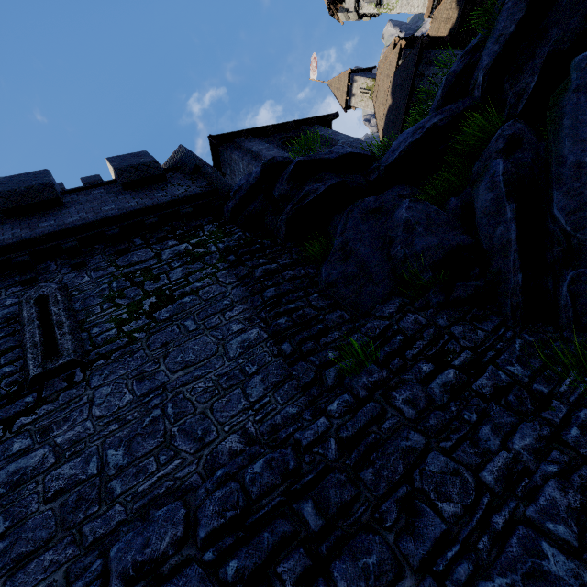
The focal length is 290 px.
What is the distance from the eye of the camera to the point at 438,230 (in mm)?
5828

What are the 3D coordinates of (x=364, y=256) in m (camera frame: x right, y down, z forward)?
(1.54, -0.80, 6.34)

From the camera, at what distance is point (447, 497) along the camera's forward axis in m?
3.30

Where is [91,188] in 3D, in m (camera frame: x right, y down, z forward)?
(-6.41, -3.33, 9.30)

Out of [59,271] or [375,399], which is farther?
[59,271]

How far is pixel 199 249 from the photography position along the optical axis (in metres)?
7.65

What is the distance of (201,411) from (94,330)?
2.88 meters

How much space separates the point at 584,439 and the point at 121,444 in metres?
5.95

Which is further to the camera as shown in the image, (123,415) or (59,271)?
(59,271)

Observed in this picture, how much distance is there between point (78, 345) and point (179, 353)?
6.08 feet

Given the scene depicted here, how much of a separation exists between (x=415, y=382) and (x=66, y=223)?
358 inches

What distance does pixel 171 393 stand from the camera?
15.5 feet

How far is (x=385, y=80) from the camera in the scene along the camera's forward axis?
24.9 metres

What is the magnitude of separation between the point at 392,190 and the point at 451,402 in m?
5.24

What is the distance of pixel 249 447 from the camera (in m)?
4.15

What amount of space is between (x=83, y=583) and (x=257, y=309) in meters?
4.27

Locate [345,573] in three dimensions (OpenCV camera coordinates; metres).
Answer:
(0.50, 2.72, 2.85)

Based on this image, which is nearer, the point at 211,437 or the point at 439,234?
the point at 211,437

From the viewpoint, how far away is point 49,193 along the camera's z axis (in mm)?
8289

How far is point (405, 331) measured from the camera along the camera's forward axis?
16.5 feet

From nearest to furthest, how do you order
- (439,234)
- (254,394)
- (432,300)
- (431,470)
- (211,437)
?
(431,470) → (211,437) → (254,394) → (432,300) → (439,234)

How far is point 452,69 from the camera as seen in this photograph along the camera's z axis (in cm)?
793

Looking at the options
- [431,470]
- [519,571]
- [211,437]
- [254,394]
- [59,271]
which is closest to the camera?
[519,571]
